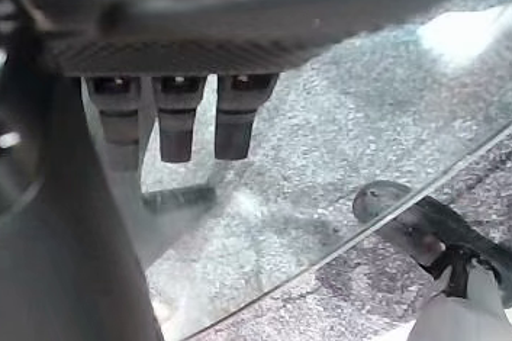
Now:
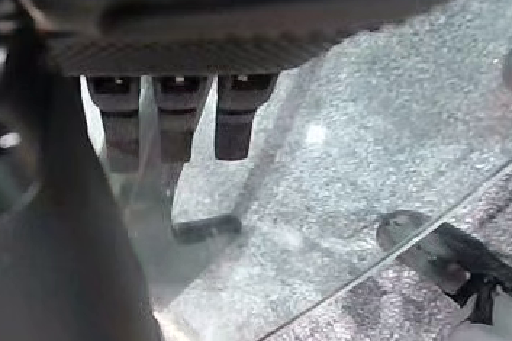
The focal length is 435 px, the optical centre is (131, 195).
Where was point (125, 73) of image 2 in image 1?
on the gripper
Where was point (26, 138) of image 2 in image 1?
on the gripper
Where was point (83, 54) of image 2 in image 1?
on the gripper
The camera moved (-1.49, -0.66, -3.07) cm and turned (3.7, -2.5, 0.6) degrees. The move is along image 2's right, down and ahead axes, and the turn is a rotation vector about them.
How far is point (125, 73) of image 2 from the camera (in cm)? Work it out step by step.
Same point in image 1: it moves with the camera, so can't triangulate
Estimated depth ~ 6.8 cm
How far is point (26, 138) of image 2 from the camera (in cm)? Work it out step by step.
Same point in image 1: it moves with the camera, so can't triangulate
Estimated depth ~ 5.5 cm
